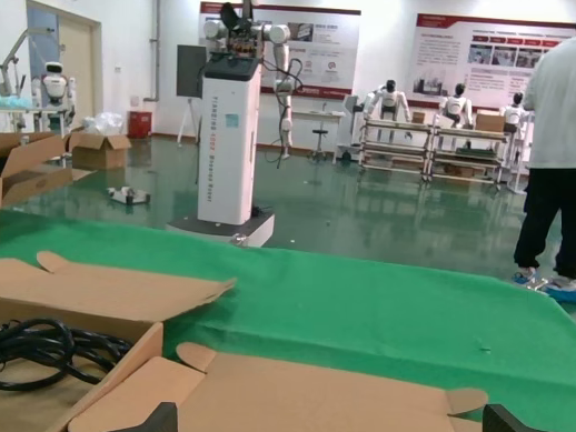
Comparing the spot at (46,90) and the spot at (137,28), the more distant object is the spot at (137,28).
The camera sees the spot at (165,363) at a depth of 0.39 meters.
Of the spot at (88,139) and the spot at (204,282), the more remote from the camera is the spot at (88,139).
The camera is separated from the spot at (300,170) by 6.13 meters.
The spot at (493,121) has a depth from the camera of 6.24 meters.
